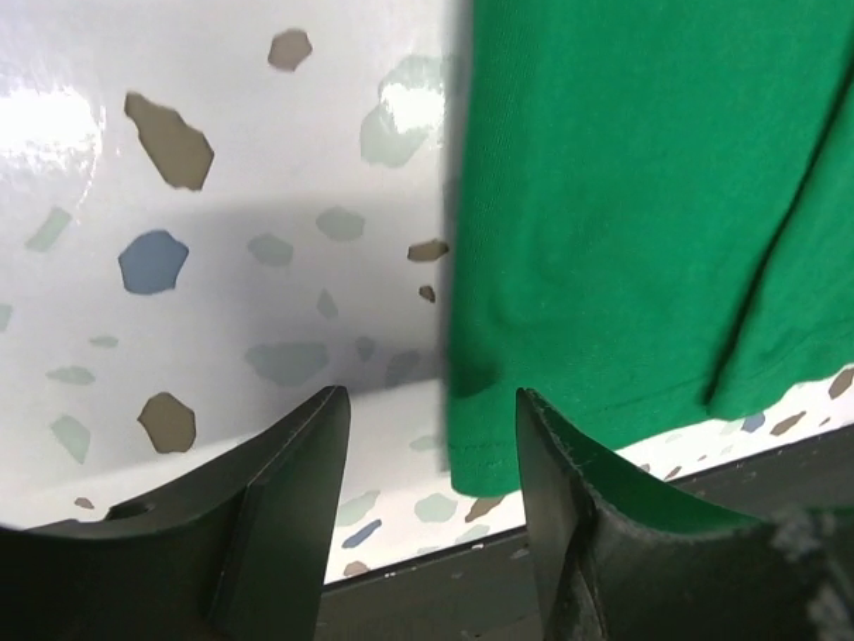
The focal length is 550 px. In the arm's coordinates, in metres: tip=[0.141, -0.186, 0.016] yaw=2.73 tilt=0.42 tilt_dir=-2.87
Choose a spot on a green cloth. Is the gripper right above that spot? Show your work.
Green cloth: pixel (678, 247)
Where the gripper would land: (419, 376)
Error right in the picture ≈ 0.077 m
Error up in the picture ≈ 0.030 m
Picture right, in the arm's axes = (cos(yaw), sin(yaw)) = (cos(2.73), sin(2.73)) = (-0.916, 0.400)
Picture up, in the arm's axes = (-sin(yaw), cos(yaw)) = (-0.400, -0.916)
Move = error right × picture right + error up × picture up = 0.077 × (-0.916, 0.400) + 0.030 × (-0.400, -0.916) = (-0.083, 0.003) m
Goal = tip + move = (0.141, -0.186) + (-0.083, 0.003) = (0.058, -0.183) m
Distance to move = √((-0.083)² + 0.003²) = 0.083 m
Lined up (within 0.02 m)? 0.083 ≥ 0.02, so no
